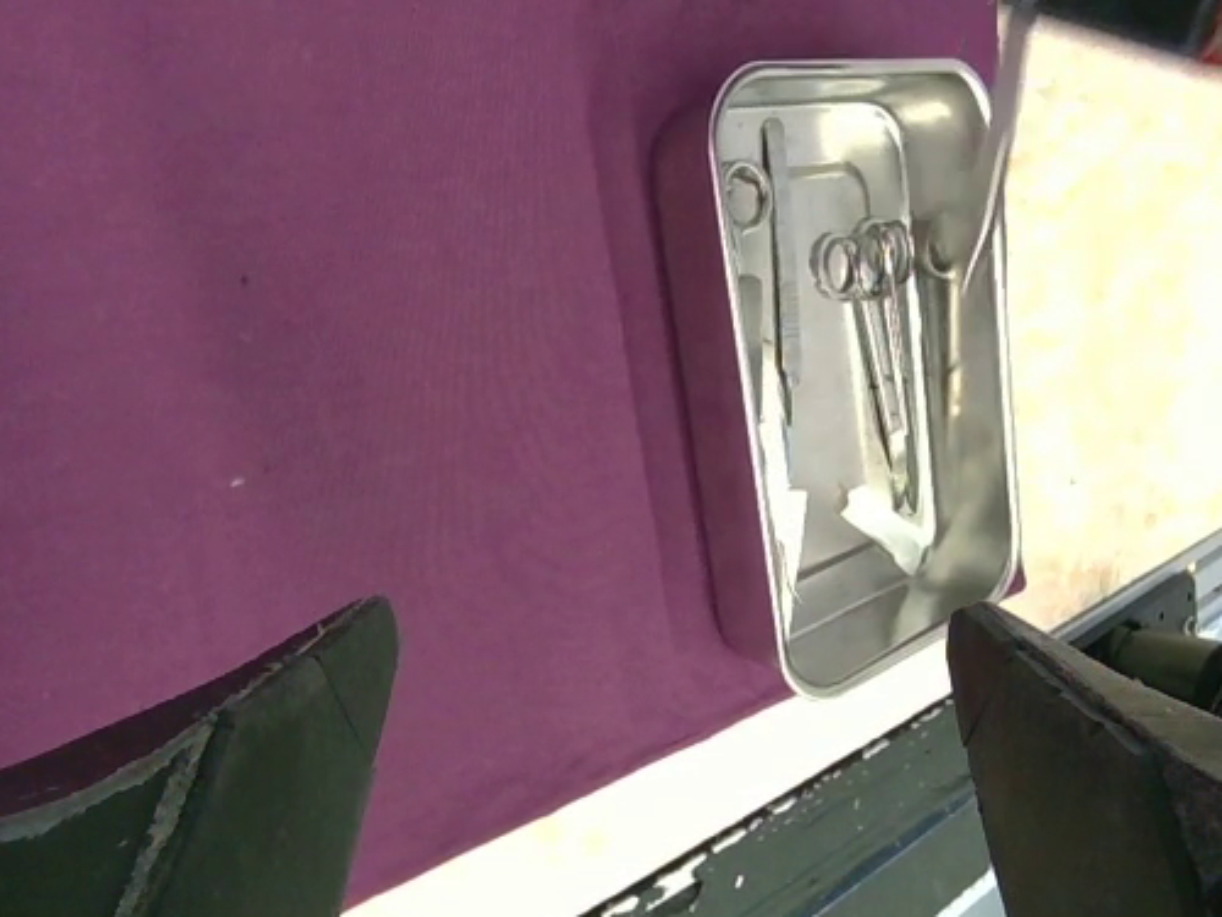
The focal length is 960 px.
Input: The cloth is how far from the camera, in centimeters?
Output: 27.9
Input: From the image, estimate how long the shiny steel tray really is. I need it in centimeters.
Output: 23.9
